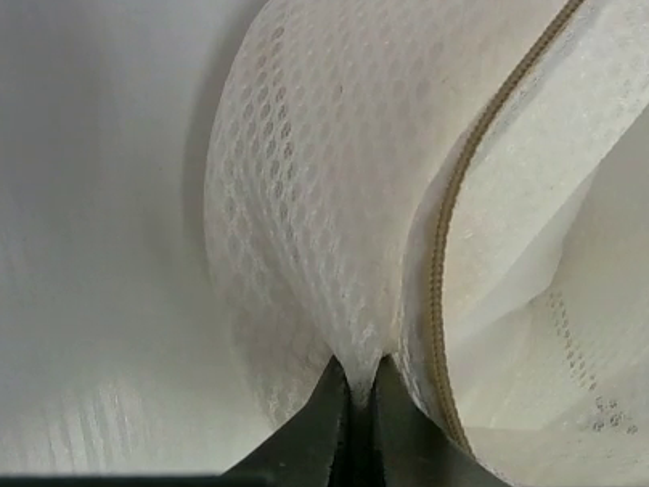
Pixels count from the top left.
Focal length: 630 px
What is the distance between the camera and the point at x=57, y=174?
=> approx. 14.6 cm
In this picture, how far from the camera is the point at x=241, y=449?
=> approx. 18.6 cm
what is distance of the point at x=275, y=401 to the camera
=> approx. 15.7 cm
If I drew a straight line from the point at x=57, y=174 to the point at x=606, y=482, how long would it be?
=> approx. 15.7 cm
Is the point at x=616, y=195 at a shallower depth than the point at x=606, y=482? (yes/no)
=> no
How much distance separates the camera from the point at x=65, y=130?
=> approx. 14.6 cm
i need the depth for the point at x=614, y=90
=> approx. 14.0 cm
